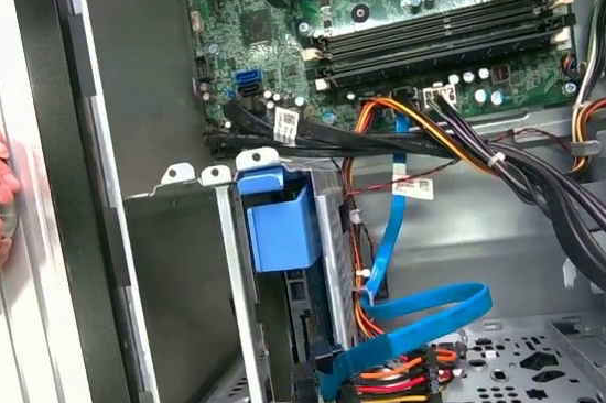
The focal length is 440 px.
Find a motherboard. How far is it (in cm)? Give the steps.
Pixel: (311, 31)
Edge pixels: (193, 36), (572, 36)
Size in the image = 572 - 193 = 379 px
Actual size ≈ 24.4 cm
Distance = focal length * actual size / size in the image = 440 * 24.4 / 379 = 28.3 cm
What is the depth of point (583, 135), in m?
0.25
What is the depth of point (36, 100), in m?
0.17
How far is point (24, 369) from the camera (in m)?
0.41
